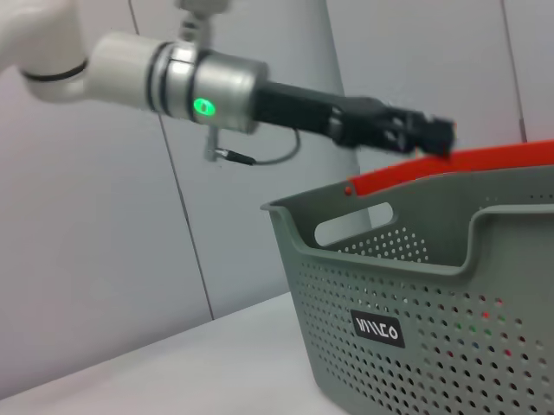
How much distance separates the camera from the spot at pixel (466, 177) (metres)? -> 0.601 m
Which is further off, the spot at pixel (61, 121) or the spot at pixel (481, 347)? -> the spot at pixel (61, 121)
Depth-wise, which is further back, the spot at pixel (514, 166) or the spot at pixel (254, 369)? -> the spot at pixel (254, 369)
In this picture, how far from the camera is the spot at pixel (512, 131) (metres)? -> 0.631 m
